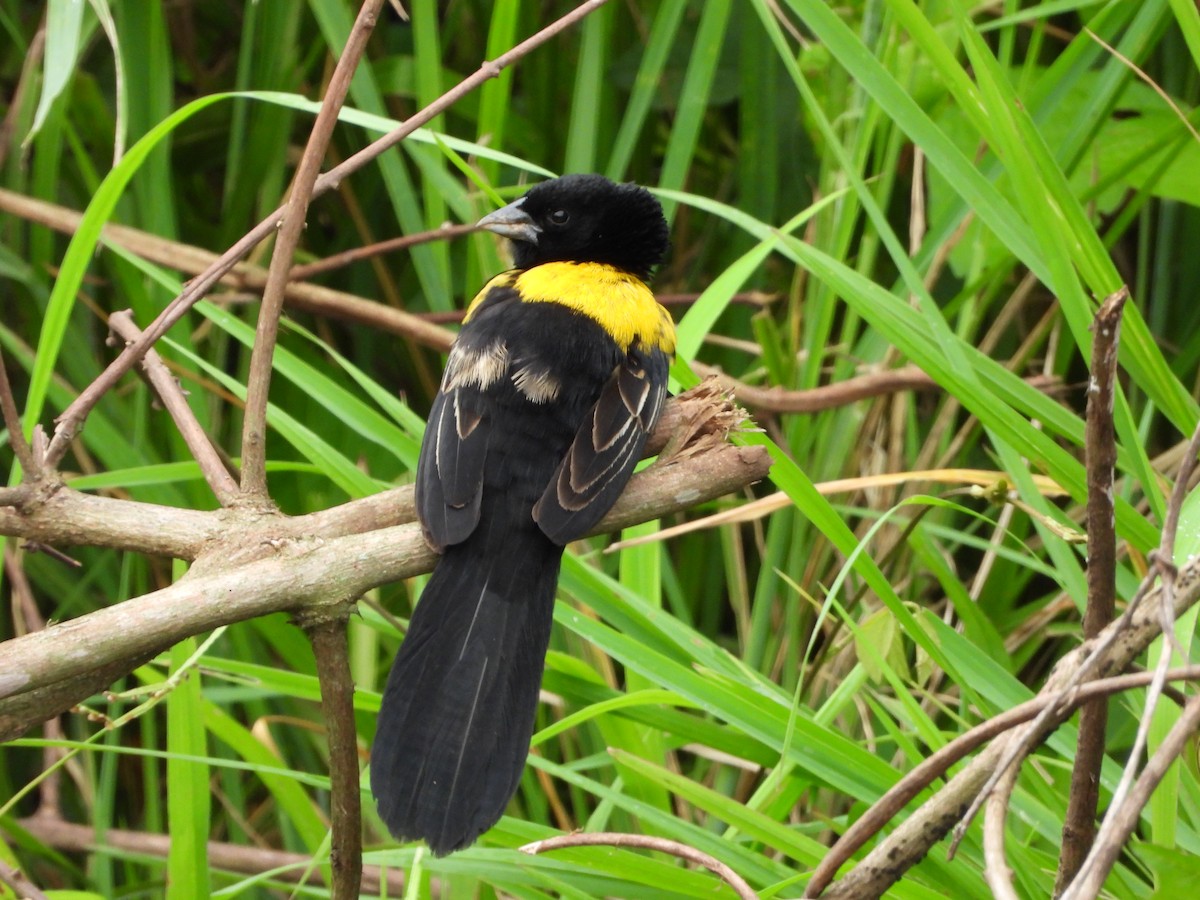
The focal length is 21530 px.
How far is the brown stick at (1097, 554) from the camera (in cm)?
447.2
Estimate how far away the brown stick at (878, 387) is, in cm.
464.2
